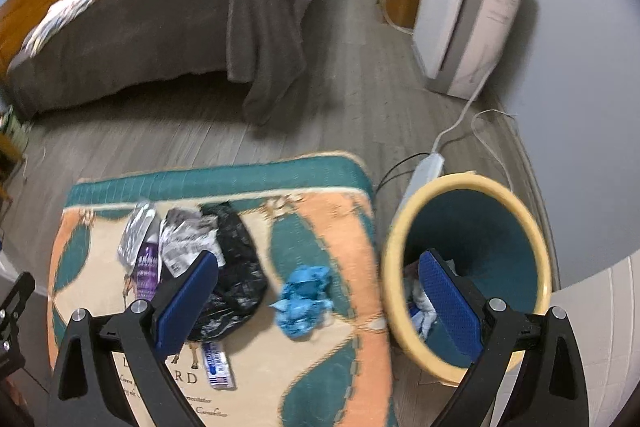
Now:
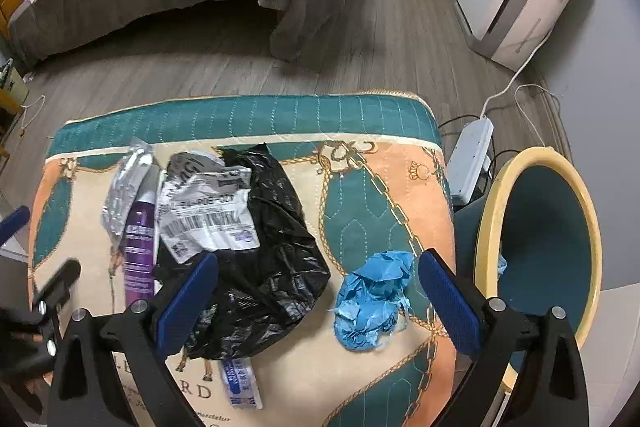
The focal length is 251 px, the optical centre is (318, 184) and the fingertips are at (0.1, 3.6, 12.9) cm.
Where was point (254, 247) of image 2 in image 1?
[221, 265]
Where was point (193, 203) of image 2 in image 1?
[184, 239]
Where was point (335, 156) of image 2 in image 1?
[276, 206]
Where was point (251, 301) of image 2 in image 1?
[221, 301]
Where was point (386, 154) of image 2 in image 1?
[313, 201]
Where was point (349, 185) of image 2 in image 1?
[286, 225]
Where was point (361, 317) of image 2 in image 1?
[291, 309]
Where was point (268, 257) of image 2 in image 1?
[231, 272]
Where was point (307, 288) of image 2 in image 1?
[254, 290]
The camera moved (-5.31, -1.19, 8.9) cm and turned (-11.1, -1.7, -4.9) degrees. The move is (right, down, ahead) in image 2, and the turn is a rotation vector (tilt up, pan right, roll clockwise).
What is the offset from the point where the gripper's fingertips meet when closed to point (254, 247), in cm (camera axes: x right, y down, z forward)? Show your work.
Match in image 1: (221, 265)
Lens distortion: too large to triangulate
Depth ≈ 14.5 cm
Right of the camera ≈ -3.9 cm
Down from the camera ≈ 3.8 cm
From the fingertips = (right, down, depth) - fingertips = (-3.9, 3.8, 14.5) - (0.1, 3.6, 12.9) = (-4.0, 0.2, 1.6) cm
Between the fingers? maybe
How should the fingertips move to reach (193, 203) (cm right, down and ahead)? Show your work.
Match in image 1: (184, 239)
Lens distortion: too large to triangulate
Depth ≈ 14.1 cm
Right of the camera ≈ -7.7 cm
Down from the camera ≈ 1.1 cm
From the fingertips = (right, down, depth) - fingertips = (-7.7, 1.1, 14.1) - (0.1, 3.6, 12.9) = (-7.8, -2.5, 1.2) cm
Between the fingers? no
